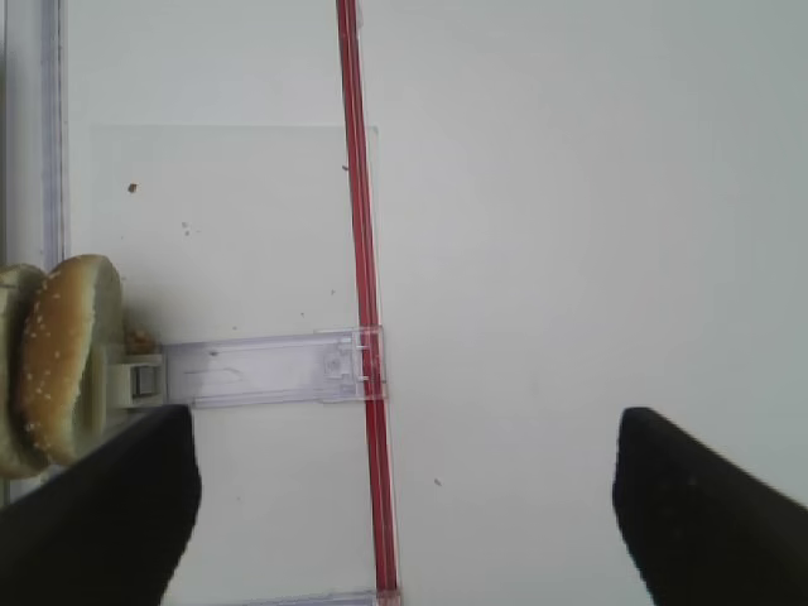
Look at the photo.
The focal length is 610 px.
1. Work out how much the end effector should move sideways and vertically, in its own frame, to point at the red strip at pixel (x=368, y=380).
Move the gripper 2.0 centimeters left and 9.4 centimeters down.
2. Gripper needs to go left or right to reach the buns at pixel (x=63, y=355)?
I'd say left.
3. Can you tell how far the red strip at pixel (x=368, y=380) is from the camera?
Estimated at 32.7 centimeters.
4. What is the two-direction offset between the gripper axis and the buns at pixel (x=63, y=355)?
In the end effector's frame, pointing the fingers straight at the buns at pixel (x=63, y=355) calls for a shift of 13.2 centimeters left and 4.0 centimeters down.
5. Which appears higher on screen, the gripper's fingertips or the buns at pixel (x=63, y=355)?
The buns at pixel (x=63, y=355) is higher in the camera image.
